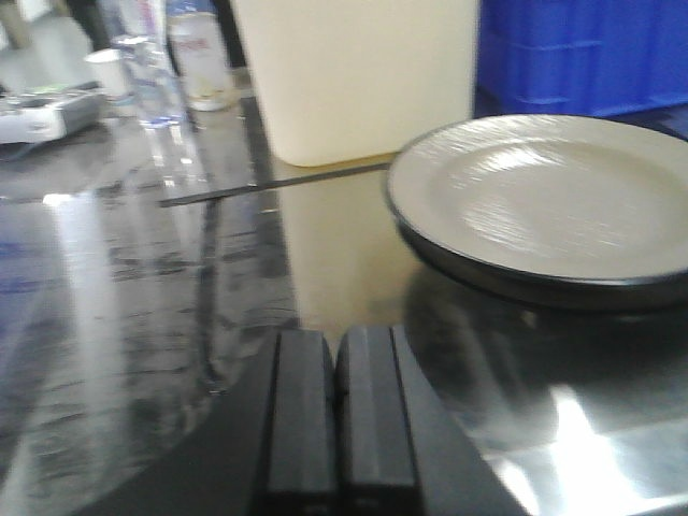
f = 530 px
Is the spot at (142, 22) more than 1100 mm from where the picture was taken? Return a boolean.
False

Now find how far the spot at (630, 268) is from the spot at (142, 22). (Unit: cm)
Around 59.2 cm

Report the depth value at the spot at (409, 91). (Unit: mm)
Around 485 mm

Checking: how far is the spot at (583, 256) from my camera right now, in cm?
Around 32.1 cm

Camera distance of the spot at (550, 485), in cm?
Around 21.8 cm

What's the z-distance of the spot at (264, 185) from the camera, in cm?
Around 51.2 cm

